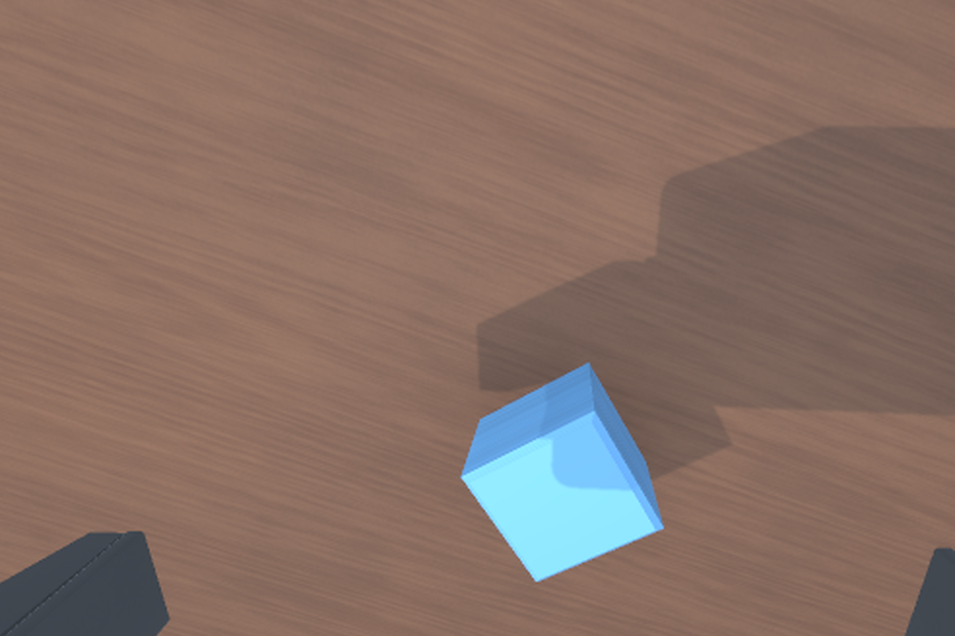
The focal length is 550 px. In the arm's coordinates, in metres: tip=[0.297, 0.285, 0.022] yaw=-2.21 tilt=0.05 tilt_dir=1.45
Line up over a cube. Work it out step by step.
Cube: pixel (561, 476)
Spot straight below the gripper: (542, 471)
Error right in the picture ≈ 0.003 m
Error up in the picture ≈ -0.001 m
Picture right, in the arm's axes = (cos(yaw), sin(yaw)) = (cos(-2.21), sin(-2.21)) = (-0.597, -0.803)
Picture up, in the arm's axes = (-sin(yaw), cos(yaw)) = (0.803, -0.597)
Move = error right × picture right + error up × picture up = 0.003 × (-0.597, -0.803) + (-0.001) × (0.803, -0.597) = (-0.003, -0.002) m
Goal = tip + move = (0.297, 0.285) + (-0.003, -0.002) = (0.294, 0.283) m
Distance to move = √((-0.003)² + (-0.002)²) = 0.004 m
Already lined up (within 0.02 m)? 0.004 < 0.02, so yes
